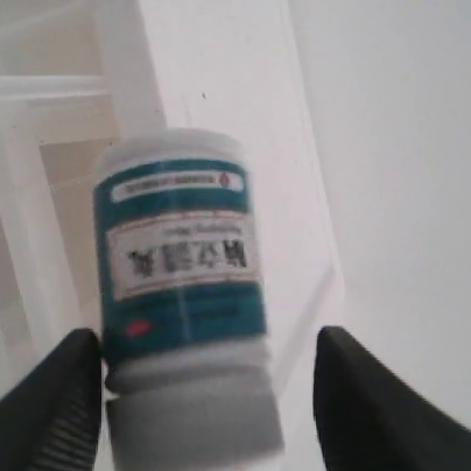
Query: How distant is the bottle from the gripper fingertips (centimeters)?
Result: about 1.8 centimeters
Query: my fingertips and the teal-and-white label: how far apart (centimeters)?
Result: about 2.8 centimeters
